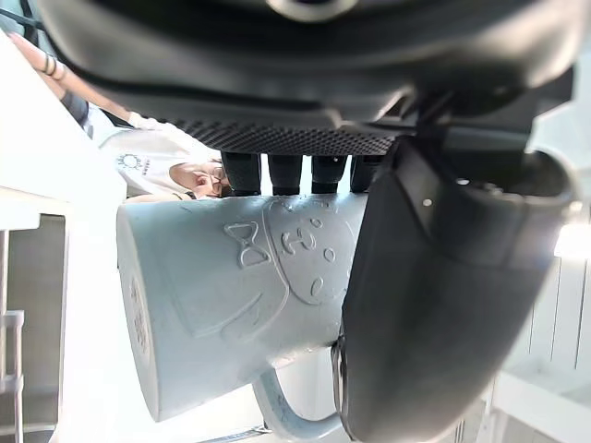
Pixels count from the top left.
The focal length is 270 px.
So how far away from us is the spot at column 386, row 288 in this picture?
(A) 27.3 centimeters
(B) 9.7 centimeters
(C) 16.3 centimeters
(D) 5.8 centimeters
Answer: D
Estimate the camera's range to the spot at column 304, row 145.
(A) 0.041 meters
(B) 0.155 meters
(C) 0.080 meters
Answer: C
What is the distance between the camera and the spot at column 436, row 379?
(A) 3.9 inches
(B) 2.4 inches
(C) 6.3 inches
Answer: B
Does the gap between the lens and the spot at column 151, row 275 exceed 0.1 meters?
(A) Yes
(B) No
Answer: B
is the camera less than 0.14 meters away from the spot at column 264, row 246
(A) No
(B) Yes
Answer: B
